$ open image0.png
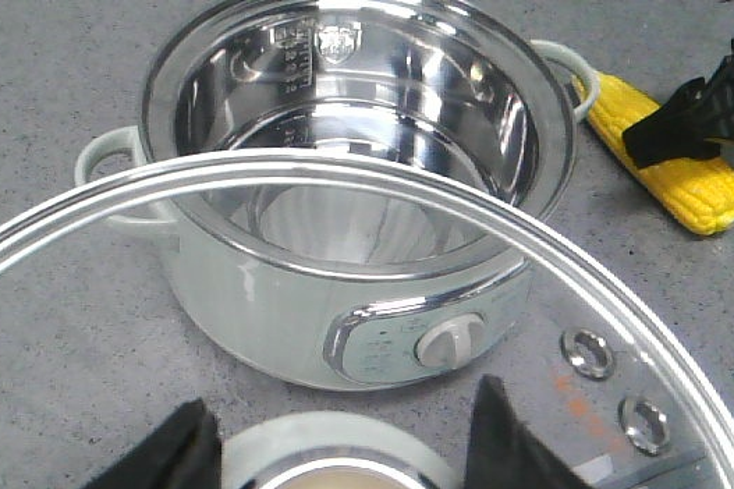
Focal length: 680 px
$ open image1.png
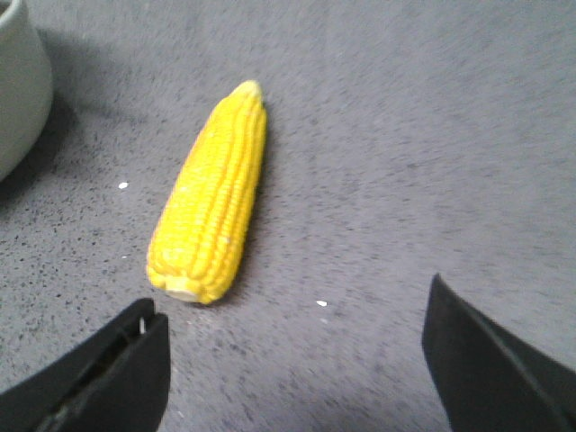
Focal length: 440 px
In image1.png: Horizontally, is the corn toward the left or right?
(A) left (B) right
A
